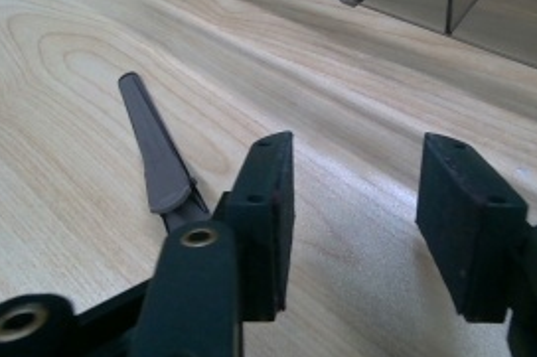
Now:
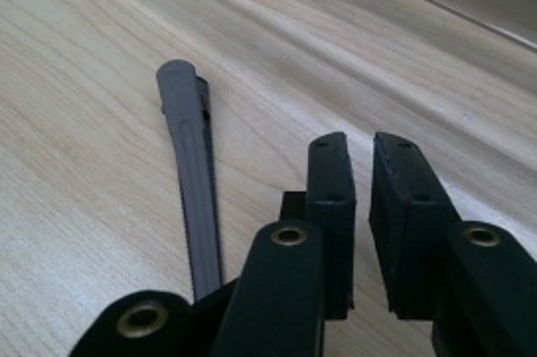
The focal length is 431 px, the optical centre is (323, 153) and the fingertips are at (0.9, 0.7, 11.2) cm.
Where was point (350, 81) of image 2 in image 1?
[390, 135]
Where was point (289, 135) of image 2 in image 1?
[324, 188]
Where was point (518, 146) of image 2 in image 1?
out of view
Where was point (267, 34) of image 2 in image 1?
[305, 91]
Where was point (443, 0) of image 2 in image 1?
[489, 44]
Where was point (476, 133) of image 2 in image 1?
[534, 187]
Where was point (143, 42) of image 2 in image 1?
[184, 100]
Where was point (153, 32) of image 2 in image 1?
[194, 91]
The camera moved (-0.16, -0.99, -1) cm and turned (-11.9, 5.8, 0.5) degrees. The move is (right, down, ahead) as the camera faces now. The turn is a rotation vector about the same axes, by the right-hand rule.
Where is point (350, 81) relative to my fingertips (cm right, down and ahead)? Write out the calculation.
In image 1: (390, 135)
Lens distortion: small
Corrected for the turn = (390, 135) rotated by (11.9, -5.8, -0.5) degrees = (347, 43)
Parallax in y = 43 - 81 = -38 px
Pixels from centre = 43 - 153 = -110 px
Depth = (focal length * move down - pixels from centre * move ahead) / parallax = (431 * (-0.99) - (-110) * (-1)) / (-38) = (-426.69 - 110) / (-38) = -536.69 / (-38) = 14.1 cm
Right of the camera = (x - centre x) * depth / focal length = (350 - 323) * 14.1 / 431 = 0.9 cm
Down from the camera = (y - centre y) * depth / focal length = (81 - 153) * 14.1 / 431 = -2.4 cm
Offset = (right, down, depth) - fingertips = (0.9, -2.4, 14.1) - (0.9, 0.7, 11.2) = (0.0, -3.1, 2.9) cm
If I closed now, would that point be between the fingertips? no
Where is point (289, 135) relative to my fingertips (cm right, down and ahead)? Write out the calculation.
In image 1: (324, 188)
Lens distortion: small
Corrected for the turn = (324, 188) rotated by (11.9, -5.8, -0.5) degrees = (280, 98)
Parallax in y = 98 - 135 = -37 px
Pixels from centre = 98 - 153 = -55 px
Depth = (focal length * move down - pixels from centre * move ahead) / parallax = (431 * (-0.99) - (-55) * (-1)) / (-37) = (-426.69 - 55) / (-37) = -481.69 / (-37) = 13.0 cm
Right of the camera = (x - centre x) * depth / focal length = (289 - 323) * 13.0 / 431 = -1.0 cm
Down from the camera = (y - centre y) * depth / focal length = (135 - 153) * 13.0 / 431 = -0.5 cm
Offset = (right, down, depth) - fingertips = (-1.0, -0.5, 13.0) - (0.9, 0.7, 11.2) = (-1.9, -1.2, 1.8) cm
If I closed now, would that point be between the fingertips? no
